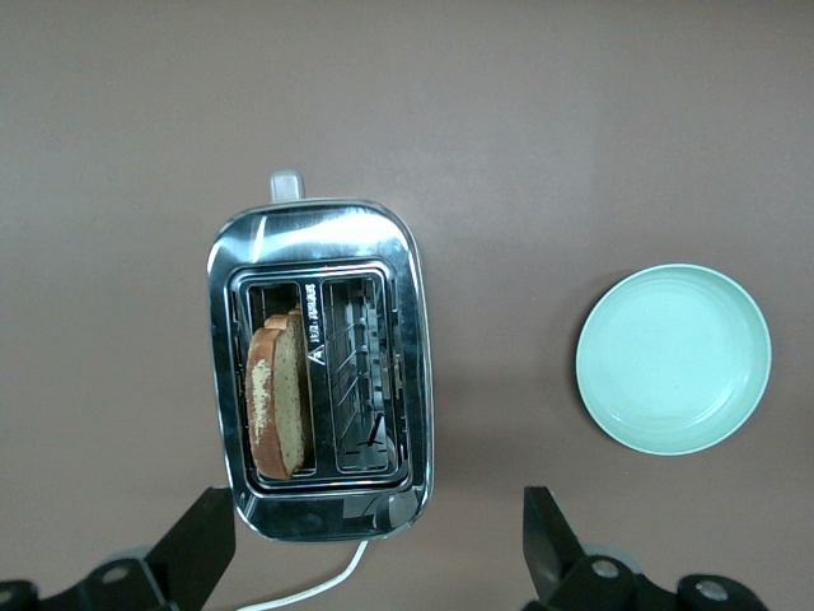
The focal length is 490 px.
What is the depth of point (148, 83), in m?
0.510
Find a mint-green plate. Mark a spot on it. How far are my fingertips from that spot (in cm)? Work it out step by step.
Where the fingertips would meet: at (380, 497), depth ~ 16.4 cm
Mint-green plate: at (674, 349), depth ~ 51.7 cm
Ahead = object depth - fingertip depth = 51.7 - 16.4 = 35.3 cm
Right of the fingertips ~ 28.8 cm
Down from the fingertips ~ -2.2 cm
Straight-line distance = sqrt(ahead**2 + right**2 + down**2) = sqrt(35.3**2 + 28.8**2 + (-2.2)**2) = 45.6 cm
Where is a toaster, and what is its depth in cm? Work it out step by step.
Location: (335, 261)
Edges: (310, 198), (334, 540)
Apparent size = sqrt((334 - 310)**2 + (540 - 198)**2) = 343 px
Real size ~ 24.5 cm
Distance = focal length * real size / apparent size = 490 * 24.5 / 343 = 35.0 cm
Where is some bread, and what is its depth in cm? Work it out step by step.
Location: (277, 410)
Edges: (271, 317), (282, 479)
Apparent size = sqrt((282 - 271)**2 + (479 - 317)**2) = 162 px
Real size ~ 10.7 cm
Distance = focal length * real size / apparent size = 490 * 10.7 / 162 = 32.4 cm
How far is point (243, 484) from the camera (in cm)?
35.2
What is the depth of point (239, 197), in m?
0.519
